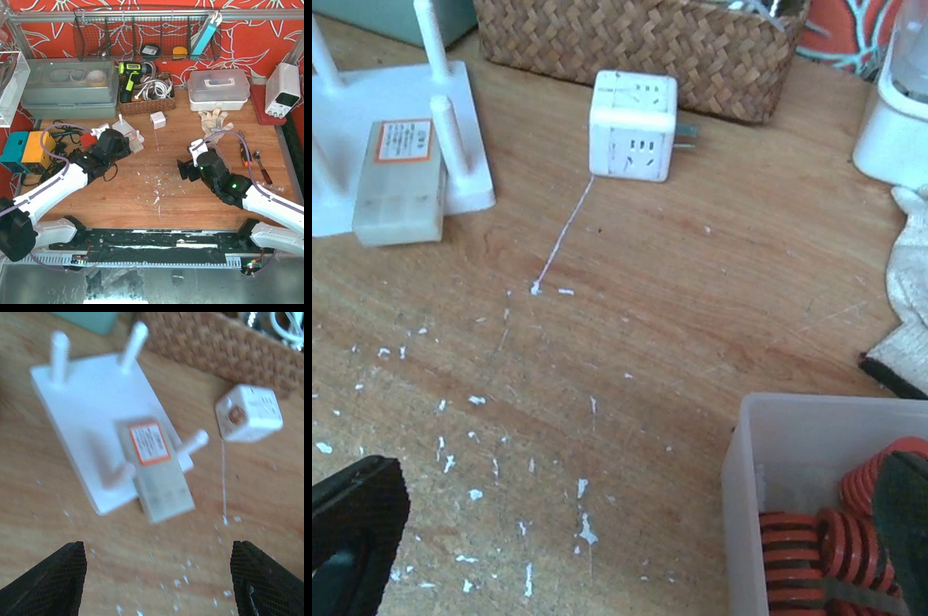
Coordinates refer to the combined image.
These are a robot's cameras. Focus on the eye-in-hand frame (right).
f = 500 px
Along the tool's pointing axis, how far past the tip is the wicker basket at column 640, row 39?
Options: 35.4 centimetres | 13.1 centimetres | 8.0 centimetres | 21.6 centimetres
35.4 centimetres
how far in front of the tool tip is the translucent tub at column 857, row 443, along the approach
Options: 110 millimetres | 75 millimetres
110 millimetres
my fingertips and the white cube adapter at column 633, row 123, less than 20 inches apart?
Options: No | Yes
Yes
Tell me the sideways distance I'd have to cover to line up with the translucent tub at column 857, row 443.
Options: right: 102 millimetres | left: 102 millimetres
right: 102 millimetres
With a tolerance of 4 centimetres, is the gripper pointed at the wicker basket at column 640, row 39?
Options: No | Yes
No
